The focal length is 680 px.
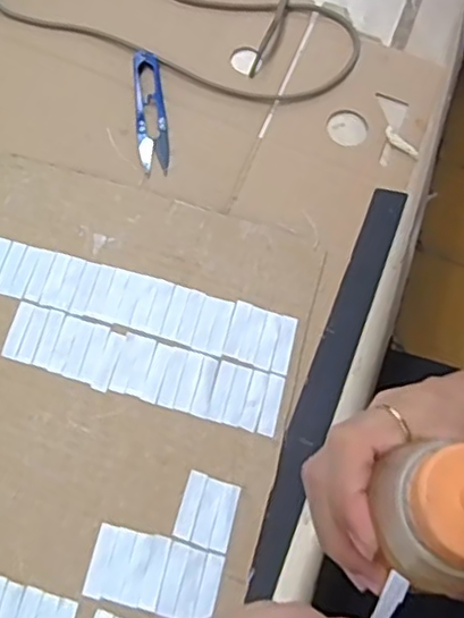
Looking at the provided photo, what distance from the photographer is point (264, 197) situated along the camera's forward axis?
475mm

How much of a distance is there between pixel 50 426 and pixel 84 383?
32 mm

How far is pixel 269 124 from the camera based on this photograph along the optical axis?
1.628 ft

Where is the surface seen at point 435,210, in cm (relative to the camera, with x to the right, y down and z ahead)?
(37.6, -19.0, 128.5)

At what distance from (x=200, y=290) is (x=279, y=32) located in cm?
22.6

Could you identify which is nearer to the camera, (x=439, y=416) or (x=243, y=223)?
(x=439, y=416)

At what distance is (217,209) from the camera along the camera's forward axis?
1.543 feet

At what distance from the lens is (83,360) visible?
1.420 feet

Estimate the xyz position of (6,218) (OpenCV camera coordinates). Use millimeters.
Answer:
(-156, -63, 454)

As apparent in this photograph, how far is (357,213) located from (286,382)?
130 millimetres

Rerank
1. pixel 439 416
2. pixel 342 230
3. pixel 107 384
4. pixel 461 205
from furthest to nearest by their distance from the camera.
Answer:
pixel 461 205 → pixel 342 230 → pixel 107 384 → pixel 439 416

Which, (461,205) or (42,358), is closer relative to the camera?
(42,358)

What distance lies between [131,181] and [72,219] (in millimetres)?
49

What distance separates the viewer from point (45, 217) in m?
0.46

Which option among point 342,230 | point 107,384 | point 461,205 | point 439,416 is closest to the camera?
point 439,416

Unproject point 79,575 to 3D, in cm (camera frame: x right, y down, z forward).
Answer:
(-8.5, 14.3, 40.3)

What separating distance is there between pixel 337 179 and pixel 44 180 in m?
0.21

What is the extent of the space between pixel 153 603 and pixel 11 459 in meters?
0.11

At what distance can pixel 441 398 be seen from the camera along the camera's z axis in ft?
0.97

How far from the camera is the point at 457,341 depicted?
1235 millimetres

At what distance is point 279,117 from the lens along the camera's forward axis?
0.50 m

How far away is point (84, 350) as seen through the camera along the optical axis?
43.5 centimetres
